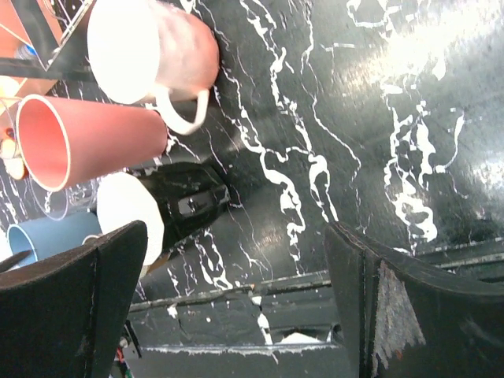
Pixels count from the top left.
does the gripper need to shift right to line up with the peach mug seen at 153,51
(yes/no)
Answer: no
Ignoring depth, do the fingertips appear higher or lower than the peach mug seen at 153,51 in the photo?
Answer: lower
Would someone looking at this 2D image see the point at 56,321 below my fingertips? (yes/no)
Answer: yes
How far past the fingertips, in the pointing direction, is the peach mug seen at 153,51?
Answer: around 152mm
